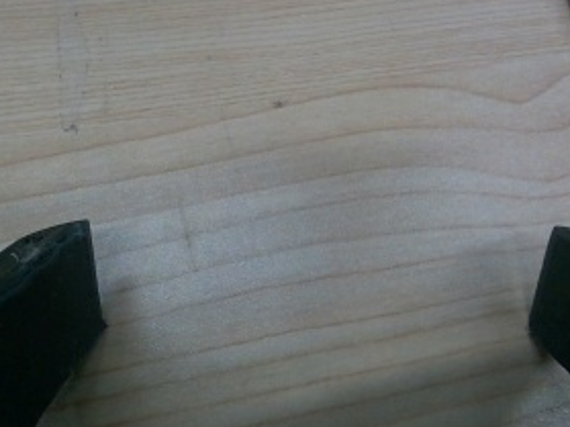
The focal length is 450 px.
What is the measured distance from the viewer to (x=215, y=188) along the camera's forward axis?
0.356 feet

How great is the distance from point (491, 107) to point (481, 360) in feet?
0.224

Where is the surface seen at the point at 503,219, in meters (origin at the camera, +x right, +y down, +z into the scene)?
(0.052, 0.002, 0.107)

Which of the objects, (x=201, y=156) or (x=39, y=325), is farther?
(x=201, y=156)

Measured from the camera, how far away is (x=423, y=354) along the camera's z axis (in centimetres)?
9.3

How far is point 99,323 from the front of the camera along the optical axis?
90 mm

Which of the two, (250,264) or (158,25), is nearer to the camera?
(250,264)

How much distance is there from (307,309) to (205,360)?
0.079ft

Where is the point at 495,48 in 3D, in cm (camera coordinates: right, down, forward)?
(6.1, -4.8, 13.2)

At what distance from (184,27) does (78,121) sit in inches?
1.68

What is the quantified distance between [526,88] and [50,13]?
0.141 metres

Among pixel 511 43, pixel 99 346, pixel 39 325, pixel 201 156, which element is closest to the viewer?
pixel 39 325

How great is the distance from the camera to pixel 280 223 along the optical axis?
0.344 ft

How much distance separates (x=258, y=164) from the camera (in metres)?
0.112

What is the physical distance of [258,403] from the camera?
88 mm

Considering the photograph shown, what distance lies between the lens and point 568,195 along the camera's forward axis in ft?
0.363

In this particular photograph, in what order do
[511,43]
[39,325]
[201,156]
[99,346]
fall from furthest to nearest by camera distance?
1. [511,43]
2. [201,156]
3. [99,346]
4. [39,325]

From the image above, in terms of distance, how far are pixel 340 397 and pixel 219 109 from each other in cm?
7.7

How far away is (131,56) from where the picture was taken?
0.127 metres

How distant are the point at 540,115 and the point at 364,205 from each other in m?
0.057

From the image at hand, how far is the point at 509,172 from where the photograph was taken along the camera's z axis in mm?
113

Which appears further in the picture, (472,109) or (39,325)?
(472,109)

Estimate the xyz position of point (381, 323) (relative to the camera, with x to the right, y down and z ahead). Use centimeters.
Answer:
(2.1, 2.4, 9.5)
